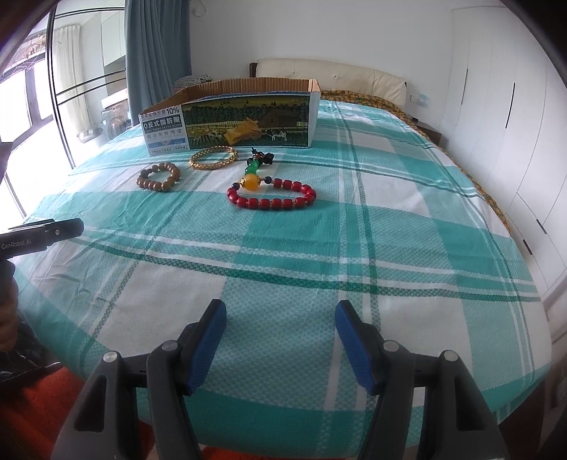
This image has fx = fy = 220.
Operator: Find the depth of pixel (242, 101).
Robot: I'd estimate 245 mm.
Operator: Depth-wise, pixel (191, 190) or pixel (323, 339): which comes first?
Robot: Pixel (323, 339), it seems.
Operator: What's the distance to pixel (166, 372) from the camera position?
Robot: Close to 57 mm.
